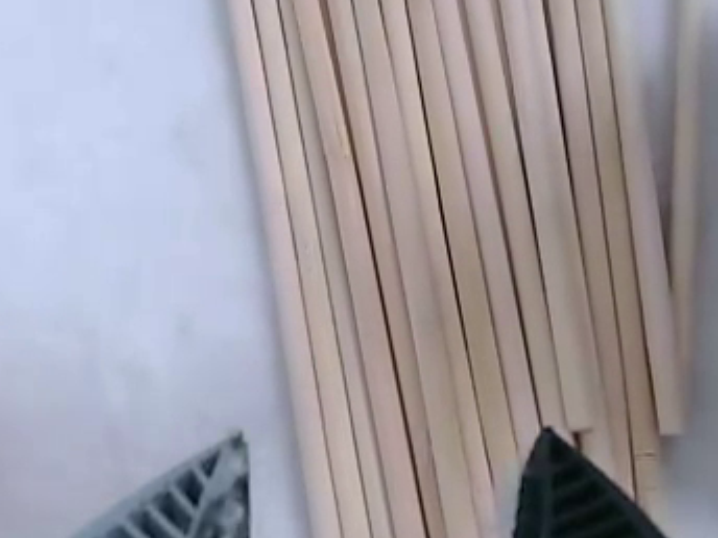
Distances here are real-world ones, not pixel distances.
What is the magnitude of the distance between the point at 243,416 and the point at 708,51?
0.125 m

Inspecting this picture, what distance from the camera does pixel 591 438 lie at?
181mm

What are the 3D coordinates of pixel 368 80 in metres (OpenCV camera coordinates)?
(0.002, -0.040, 0.203)

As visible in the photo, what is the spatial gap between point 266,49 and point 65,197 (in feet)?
0.178

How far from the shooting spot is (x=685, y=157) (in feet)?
0.652

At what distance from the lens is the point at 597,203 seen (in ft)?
0.645

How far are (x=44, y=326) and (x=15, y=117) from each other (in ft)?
0.162

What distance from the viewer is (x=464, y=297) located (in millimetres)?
189

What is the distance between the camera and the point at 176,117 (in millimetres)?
206

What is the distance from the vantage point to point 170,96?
207 millimetres

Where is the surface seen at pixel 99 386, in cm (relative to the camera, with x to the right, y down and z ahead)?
(-5.2, 2.4, 18.7)

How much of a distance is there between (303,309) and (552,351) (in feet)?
0.162

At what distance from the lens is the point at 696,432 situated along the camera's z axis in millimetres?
184

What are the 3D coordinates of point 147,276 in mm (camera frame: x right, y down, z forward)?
(-44, 2, 194)

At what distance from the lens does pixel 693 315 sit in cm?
18.9

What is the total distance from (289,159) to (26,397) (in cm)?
7.3

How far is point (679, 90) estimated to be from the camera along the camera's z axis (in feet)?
0.669

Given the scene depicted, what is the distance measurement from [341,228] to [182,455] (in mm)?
56
